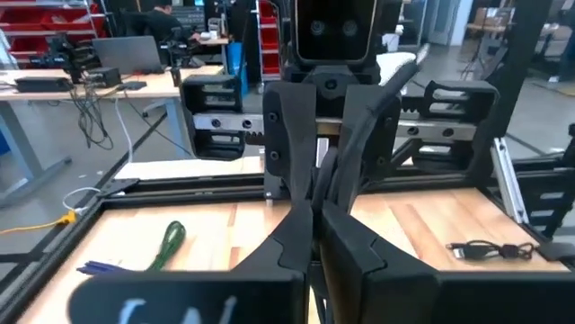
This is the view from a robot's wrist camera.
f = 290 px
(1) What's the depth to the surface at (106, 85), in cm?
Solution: 165.3 centimetres.
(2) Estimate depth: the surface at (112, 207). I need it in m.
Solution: 0.539 metres.
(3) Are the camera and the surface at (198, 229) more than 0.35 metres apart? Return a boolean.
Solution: True
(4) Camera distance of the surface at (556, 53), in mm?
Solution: 4012 millimetres.
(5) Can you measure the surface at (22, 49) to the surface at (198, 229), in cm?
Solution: 501.6 centimetres.
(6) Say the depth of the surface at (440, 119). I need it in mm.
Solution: 174 millimetres.
